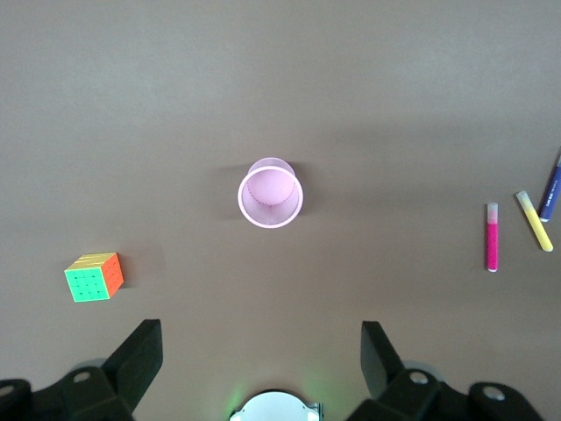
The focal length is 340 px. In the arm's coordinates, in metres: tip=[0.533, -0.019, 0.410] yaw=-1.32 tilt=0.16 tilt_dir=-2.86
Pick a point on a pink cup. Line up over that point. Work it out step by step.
Pink cup: pixel (269, 193)
Going straight down, the gripper lands at: (275, 191)
Offset right in the picture ≈ -0.010 m
Offset up in the picture ≈ -0.004 m
Picture right, in the arm's axes = (cos(yaw), sin(yaw)) = (cos(-1.32), sin(-1.32)) = (0.248, -0.969)
Picture up, in the arm's axes = (-sin(yaw), cos(yaw)) = (0.969, 0.248)
Move = offset right · picture right + offset up · picture up = -0.010 · (0.248, -0.969) + (-0.004) · (0.969, 0.248) = (-0.006, 0.009) m
Target = tip + move = (0.533, -0.019) + (-0.006, 0.009) = (0.527, -0.010) m
Distance to move = √((-0.006)² + 0.009²) = 0.011 m
Lined up before the move (within 0.02 m)? 0.011 < 0.02, so yes
